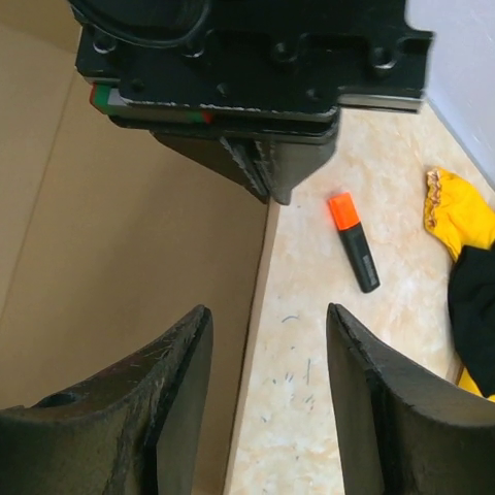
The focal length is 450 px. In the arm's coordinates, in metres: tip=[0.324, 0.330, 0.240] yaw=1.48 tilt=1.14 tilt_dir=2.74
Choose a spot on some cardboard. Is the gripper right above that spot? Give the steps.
Cardboard: pixel (41, 236)
Where the gripper would land: (107, 319)
Error right in the picture ≈ -0.048 m
Error up in the picture ≈ 0.055 m
Picture right, in the arm's axes = (cos(yaw), sin(yaw)) = (cos(1.48), sin(1.48)) = (0.091, 0.996)
Picture up, in the arm's axes = (-sin(yaw), cos(yaw)) = (-0.996, 0.091)
Move = error right · picture right + error up · picture up = -0.048 · (0.091, 0.996) + 0.055 · (-0.996, 0.091) = (-0.059, -0.043) m
Goal = tip + move = (0.324, 0.330) + (-0.059, -0.043) = (0.265, 0.287) m
Length of the move = √((-0.059)² + (-0.043)²) = 0.073 m
Lined up (within 0.02 m)? 0.073 ≥ 0.02, so no
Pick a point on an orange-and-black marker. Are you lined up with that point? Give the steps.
Orange-and-black marker: pixel (345, 217)
Where the gripper would land: (107, 319)
Error right in the picture ≈ 0.219 m
Error up in the picture ≈ 0.105 m
Picture right, in the arm's axes = (cos(yaw), sin(yaw)) = (cos(1.48), sin(1.48)) = (0.091, 0.996)
Picture up, in the arm's axes = (-sin(yaw), cos(yaw)) = (-0.996, 0.091)
Move = error right · picture right + error up · picture up = 0.219 · (0.091, 0.996) + 0.105 · (-0.996, 0.091) = (-0.085, 0.228) m
Goal = tip + move = (0.324, 0.330) + (-0.085, 0.228) = (0.239, 0.558) m
Length of the move = √((-0.085)² + 0.228²) = 0.243 m
Lined up (within 0.02 m)? 0.243 ≥ 0.02, so no
